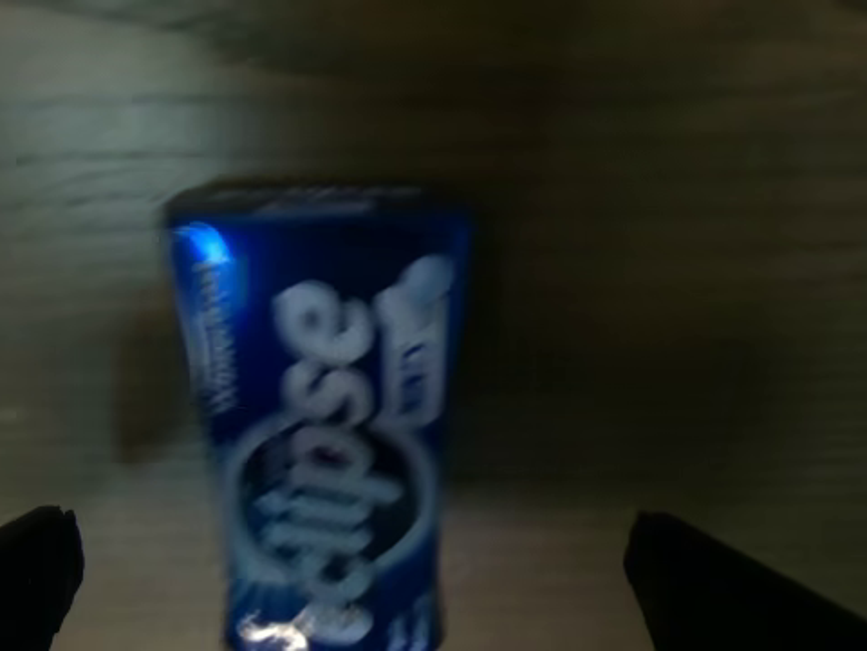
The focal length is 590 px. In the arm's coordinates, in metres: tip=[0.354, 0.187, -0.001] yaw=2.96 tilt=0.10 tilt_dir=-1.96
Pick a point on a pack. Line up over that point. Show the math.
Pack: pixel (324, 416)
Going straight down, the gripper lands at: (361, 513)
Offset right in the picture ≈ -0.006 m
Offset up in the picture ≈ 0.024 m
Picture right, in the arm's axes = (cos(yaw), sin(yaw)) = (cos(2.96), sin(2.96)) = (-0.984, 0.181)
Picture up, in the arm's axes = (-sin(yaw), cos(yaw)) = (-0.181, -0.984)
Move = offset right * picture right + offset up * picture up = -0.006 * (-0.984, 0.181) + 0.024 * (-0.181, -0.984) = (0.002, -0.025) m
Goal = tip + move = (0.354, 0.187) + (0.002, -0.025) = (0.356, 0.162) m
Length of the move = sqrt(0.002^2 + (-0.025)^2) = 0.025 m
Lined up before the move (within 0.02 m)? 0.025 >= 0.02, so no
